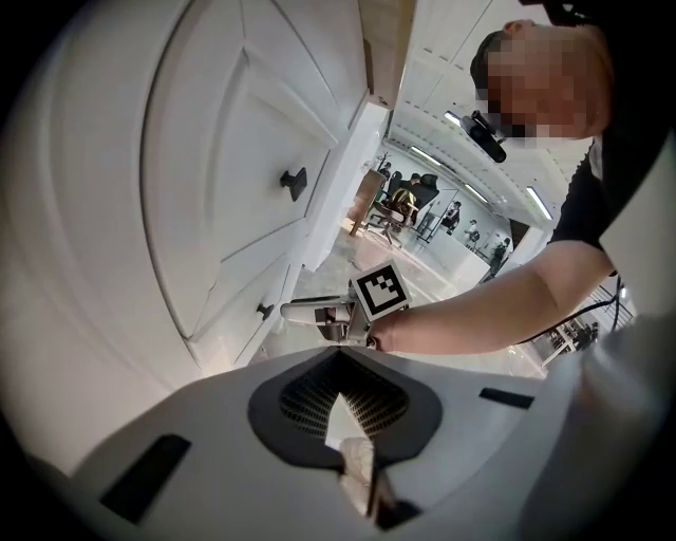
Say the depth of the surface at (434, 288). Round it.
1.78 metres
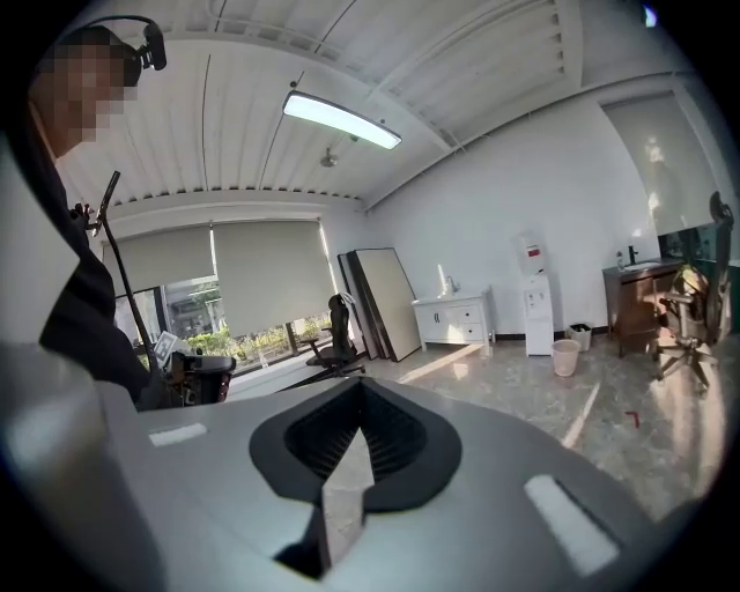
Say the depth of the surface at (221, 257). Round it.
2.08 metres
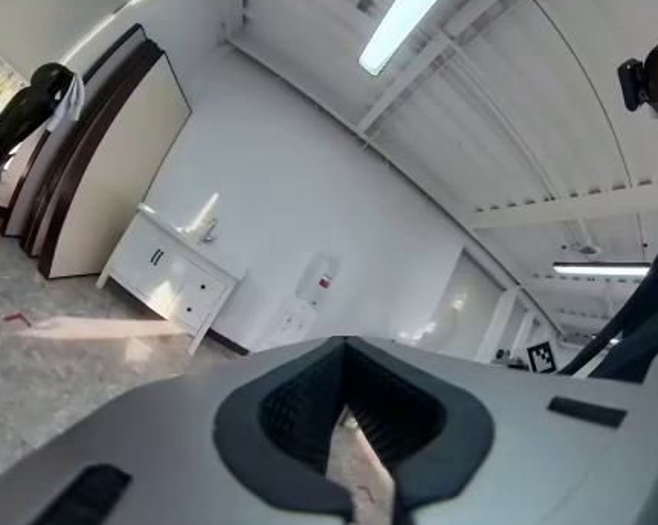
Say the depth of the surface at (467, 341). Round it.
3.47 metres
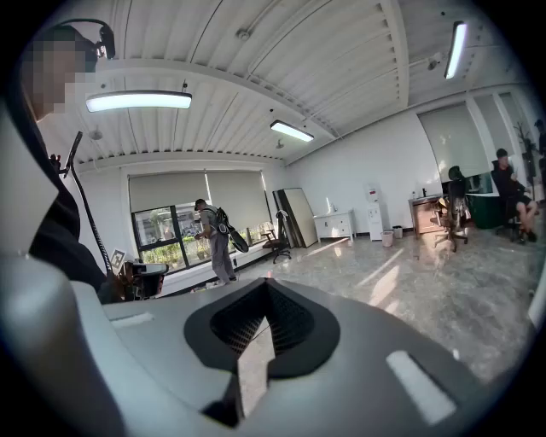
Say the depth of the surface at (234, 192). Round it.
3.51 metres
